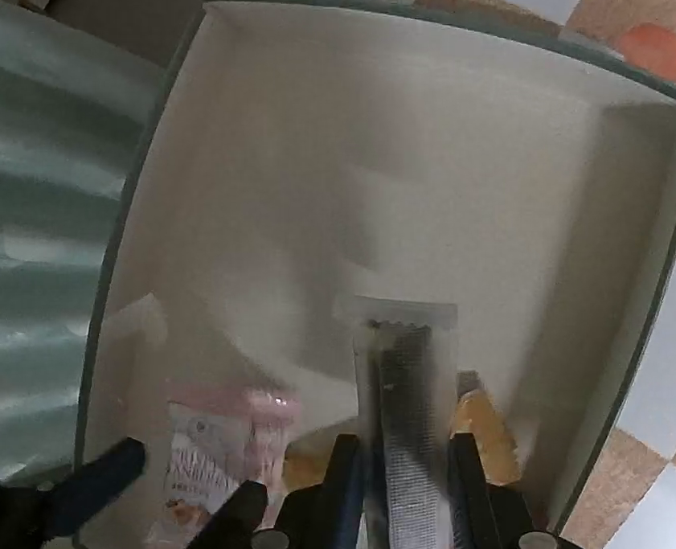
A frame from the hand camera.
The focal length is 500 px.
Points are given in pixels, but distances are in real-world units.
distance from the point at (274, 474) to the point at (96, 416)? Answer: It's about 0.098m.
From the camera's point of view, is the point at (274, 474) or the point at (657, 355) farther away? Answer: That would be the point at (274, 474).
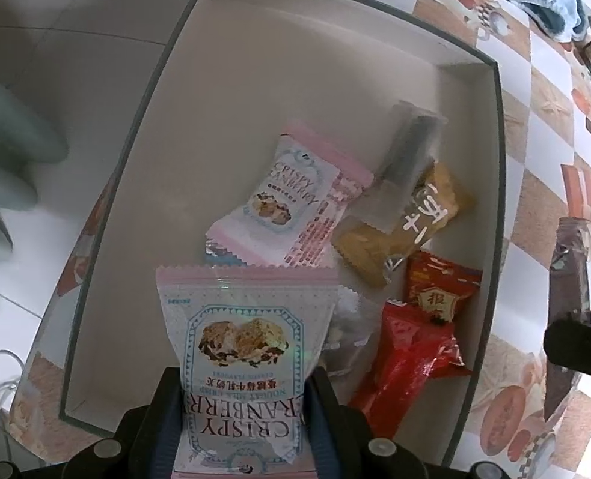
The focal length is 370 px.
distance from the point at (329, 411) to the point at (338, 165)? Answer: It's about 0.139m.
From the camera's point of view, is the point at (497, 229) or the point at (3, 175) farther away? Answer: That would be the point at (3, 175).
